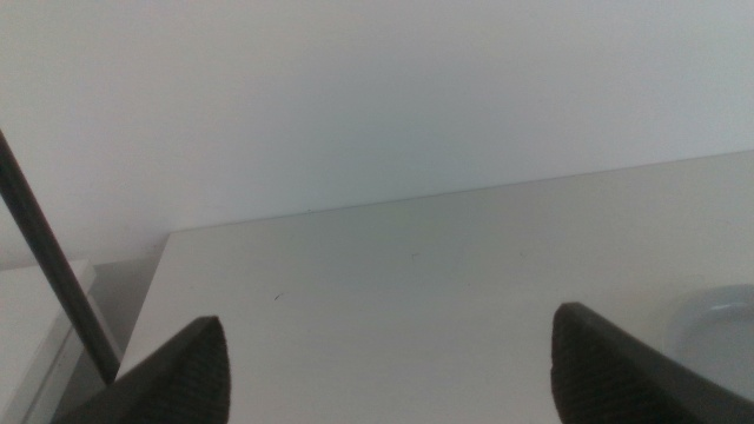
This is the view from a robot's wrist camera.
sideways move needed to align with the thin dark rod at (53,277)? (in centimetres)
left 26.4 cm
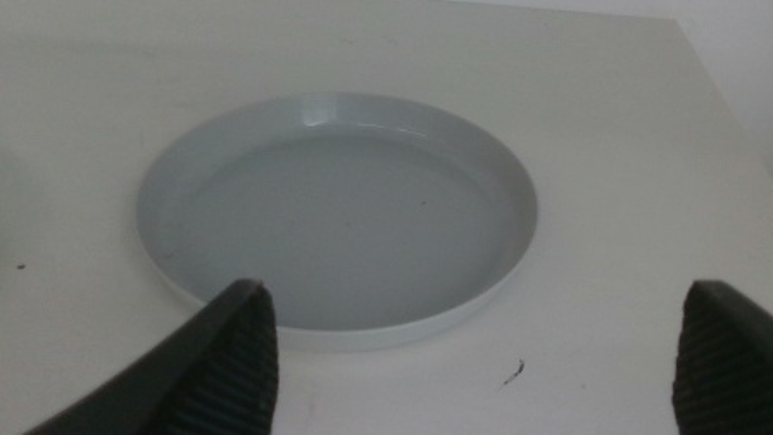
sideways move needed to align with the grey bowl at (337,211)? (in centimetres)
left 6.1 cm
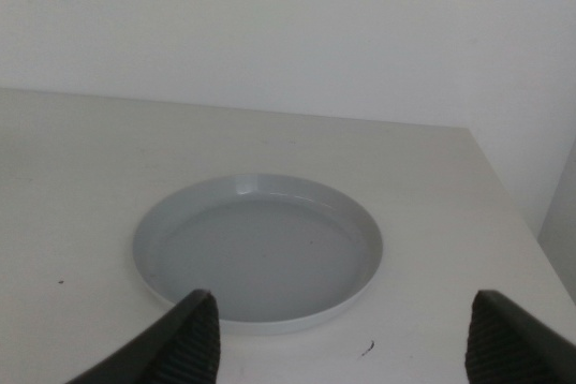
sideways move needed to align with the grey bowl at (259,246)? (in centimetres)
left 5.9 cm
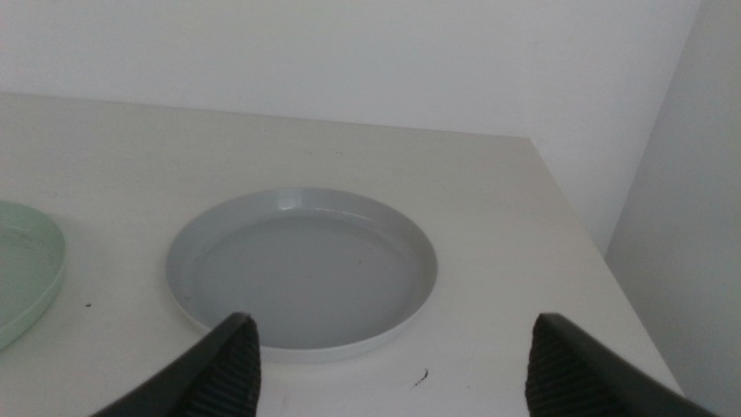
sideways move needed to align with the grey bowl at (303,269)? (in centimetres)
left 5.8 cm
